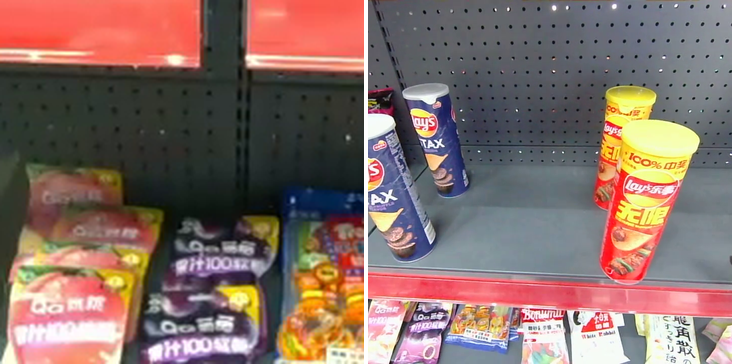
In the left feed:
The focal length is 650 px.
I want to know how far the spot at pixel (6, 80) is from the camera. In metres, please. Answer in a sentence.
In camera coordinates, the spot at pixel (6, 80) has a depth of 0.674 m.
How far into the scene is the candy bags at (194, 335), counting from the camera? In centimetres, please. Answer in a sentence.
The candy bags at (194, 335) sits 59.3 cm from the camera.
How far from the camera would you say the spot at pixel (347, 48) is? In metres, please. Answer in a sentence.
The distance between the lens and the spot at pixel (347, 48) is 0.254 m.
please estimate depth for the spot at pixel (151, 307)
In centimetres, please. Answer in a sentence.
From the lens, the spot at pixel (151, 307) is about 62.8 cm away.
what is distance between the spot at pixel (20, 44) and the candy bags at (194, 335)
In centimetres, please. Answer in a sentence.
Taking depth into account, the spot at pixel (20, 44) and the candy bags at (194, 335) are 38.6 cm apart.
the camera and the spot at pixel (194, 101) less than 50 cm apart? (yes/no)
No.
